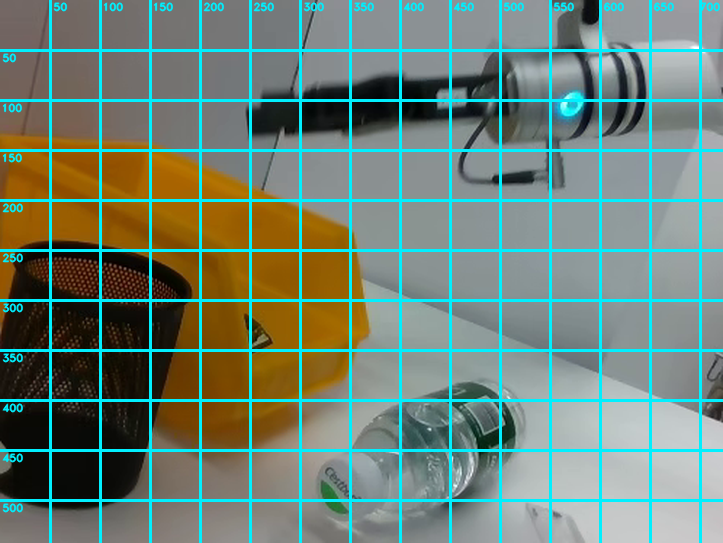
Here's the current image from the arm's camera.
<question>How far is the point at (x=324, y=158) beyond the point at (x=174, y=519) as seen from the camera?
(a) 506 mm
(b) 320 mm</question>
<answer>(a)</answer>
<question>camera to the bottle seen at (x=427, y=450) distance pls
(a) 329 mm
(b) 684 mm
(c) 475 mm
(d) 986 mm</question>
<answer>(c)</answer>
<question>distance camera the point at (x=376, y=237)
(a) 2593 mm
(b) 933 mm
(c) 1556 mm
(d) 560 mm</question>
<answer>(b)</answer>
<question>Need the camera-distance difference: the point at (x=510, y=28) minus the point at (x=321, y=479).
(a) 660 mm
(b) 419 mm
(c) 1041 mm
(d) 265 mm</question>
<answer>(b)</answer>
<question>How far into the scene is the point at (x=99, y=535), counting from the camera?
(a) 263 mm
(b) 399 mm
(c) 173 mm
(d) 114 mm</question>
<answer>(b)</answer>
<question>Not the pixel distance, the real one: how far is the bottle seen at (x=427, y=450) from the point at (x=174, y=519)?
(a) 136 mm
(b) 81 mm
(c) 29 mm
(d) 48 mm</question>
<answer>(a)</answer>
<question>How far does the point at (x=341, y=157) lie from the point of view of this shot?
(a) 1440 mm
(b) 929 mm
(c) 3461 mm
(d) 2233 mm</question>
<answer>(b)</answer>
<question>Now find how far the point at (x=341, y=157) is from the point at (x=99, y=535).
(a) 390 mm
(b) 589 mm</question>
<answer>(b)</answer>
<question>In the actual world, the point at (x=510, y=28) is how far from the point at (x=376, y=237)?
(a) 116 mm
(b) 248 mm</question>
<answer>(b)</answer>
